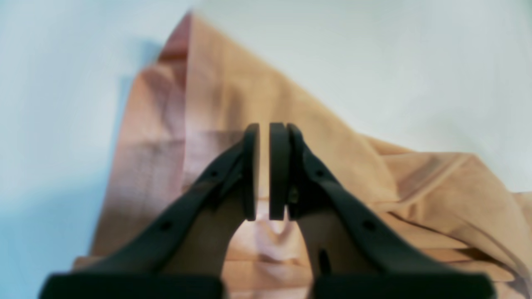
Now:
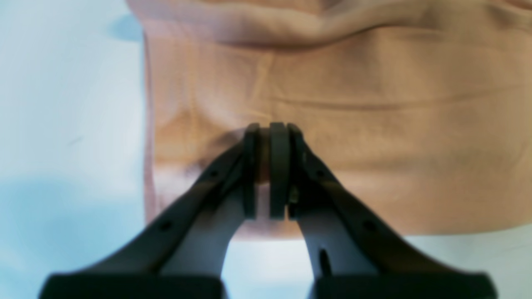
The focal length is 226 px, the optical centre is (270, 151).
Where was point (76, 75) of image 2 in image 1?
out of view
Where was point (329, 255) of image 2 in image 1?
on the gripper
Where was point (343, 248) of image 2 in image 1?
on the gripper
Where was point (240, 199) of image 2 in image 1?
on the gripper
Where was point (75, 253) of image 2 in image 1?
out of view
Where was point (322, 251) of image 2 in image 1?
on the gripper
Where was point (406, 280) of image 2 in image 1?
on the gripper
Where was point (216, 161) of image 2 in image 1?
on the gripper
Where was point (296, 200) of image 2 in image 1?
on the gripper
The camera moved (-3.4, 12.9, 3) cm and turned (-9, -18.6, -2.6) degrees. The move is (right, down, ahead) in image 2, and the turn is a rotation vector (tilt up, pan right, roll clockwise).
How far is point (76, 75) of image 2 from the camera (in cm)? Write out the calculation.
In image 1: out of view, so can't triangulate
Estimated depth ~ 12.6 cm
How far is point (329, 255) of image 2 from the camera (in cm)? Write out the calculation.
In image 1: it moves with the camera, so can't triangulate
Estimated depth ~ 7.4 cm
